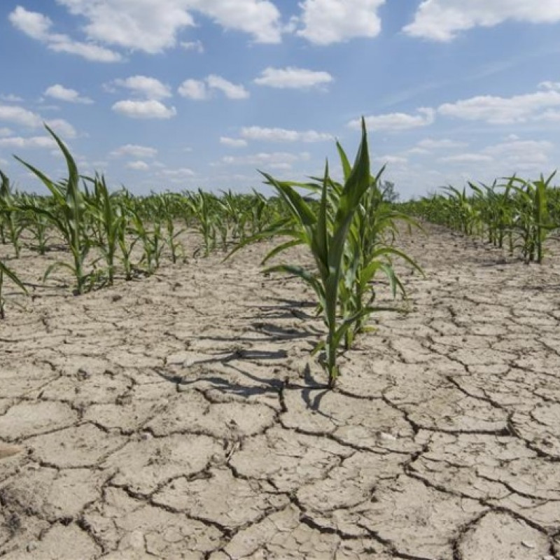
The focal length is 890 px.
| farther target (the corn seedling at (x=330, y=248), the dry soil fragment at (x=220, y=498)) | The corn seedling. |
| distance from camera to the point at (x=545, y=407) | 111 cm. |
